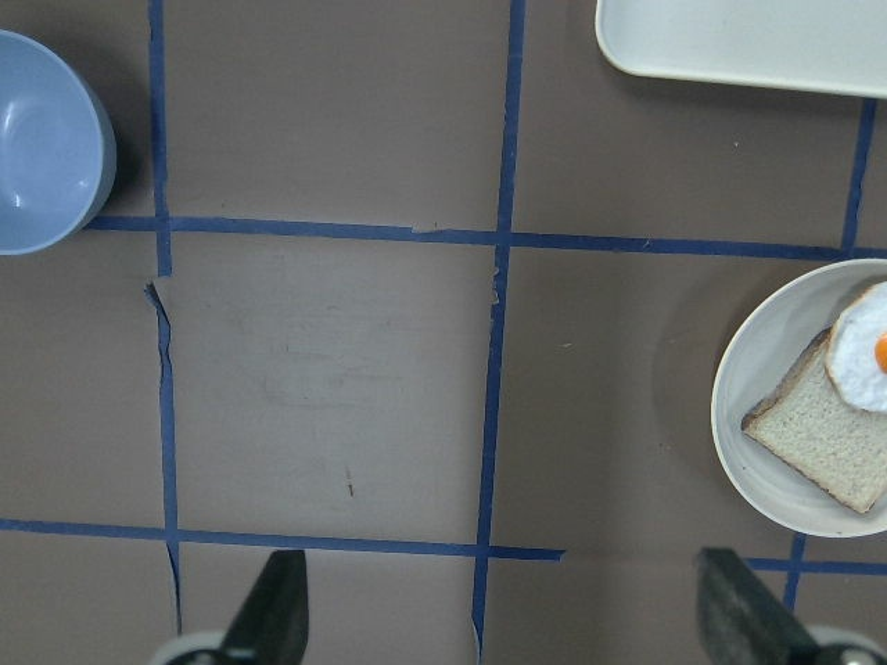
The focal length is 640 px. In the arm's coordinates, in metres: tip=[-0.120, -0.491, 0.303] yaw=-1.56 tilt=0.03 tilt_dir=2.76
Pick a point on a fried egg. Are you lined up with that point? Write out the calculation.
Fried egg: pixel (857, 342)
Spot straight below the gripper: (471, 355)
Error right in the image ≈ 0.259 m
Error up in the image ≈ 0.009 m
Image right, in the arm's axes = (cos(yaw), sin(yaw)) = (cos(-1.56), sin(-1.56)) = (0.011, -1.000)
Image up, in the arm's axes = (-sin(yaw), cos(yaw)) = (1.000, 0.011)
Move = error right · image right + error up · image up = 0.259 · (0.011, -1.000) + 0.009 · (1.000, 0.011) = (0.012, -0.259) m
Target = tip + move = (-0.120, -0.491) + (0.012, -0.259) = (-0.108, -0.750) m
Length of the move = √(0.012² + (-0.259)²) = 0.259 m
Lined up (within 0.02 m)? 0.259 ≥ 0.02, so no
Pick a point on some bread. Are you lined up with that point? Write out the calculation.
Bread: pixel (829, 439)
Spot straight below the gripper: (471, 355)
Error right in the image ≈ 0.250 m
Error up in the image ≈ -0.061 m
Image right, in the arm's axes = (cos(yaw), sin(yaw)) = (cos(-1.56), sin(-1.56)) = (0.011, -1.000)
Image up, in the arm's axes = (-sin(yaw), cos(yaw)) = (1.000, 0.011)
Move = error right · image right + error up · image up = 0.250 · (0.011, -1.000) + (-0.061) · (1.000, 0.011) = (-0.058, -0.251) m
Target = tip + move = (-0.120, -0.491) + (-0.058, -0.251) = (-0.178, -0.742) m
Length of the move = √((-0.058)² + (-0.251)²) = 0.258 m
Lined up (within 0.02 m)? 0.258 ≥ 0.02, so no
